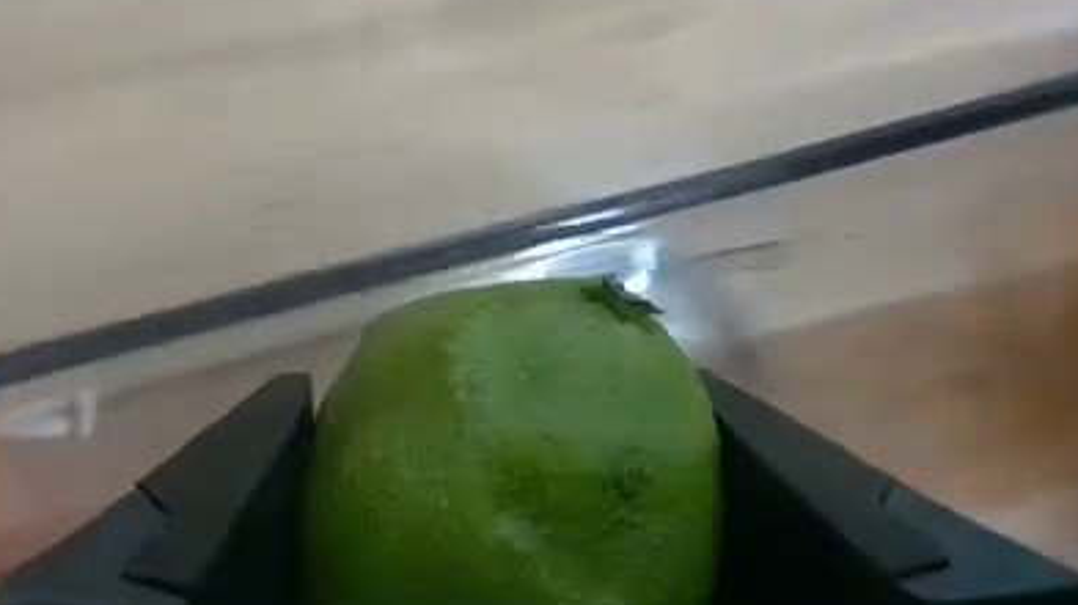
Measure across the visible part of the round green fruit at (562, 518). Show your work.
Actual size: about 3.9 cm
Edges: (305, 530), (722, 511)
Size in the image = sqrt((722 - 305)^2 + (530 - 511)^2) = 417 px
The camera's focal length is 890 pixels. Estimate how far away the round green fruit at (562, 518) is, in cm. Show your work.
Depth = focal length * actual size / size in the image = 890 * 3.9 / 417 = 8.3 cm
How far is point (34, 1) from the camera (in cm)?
14.2
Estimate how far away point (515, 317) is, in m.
0.088
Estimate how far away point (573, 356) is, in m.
0.085
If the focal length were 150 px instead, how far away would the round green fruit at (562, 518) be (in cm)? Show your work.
Depth = focal length * actual size / size in the image = 150 * 3.9 / 417 = 1.4 cm
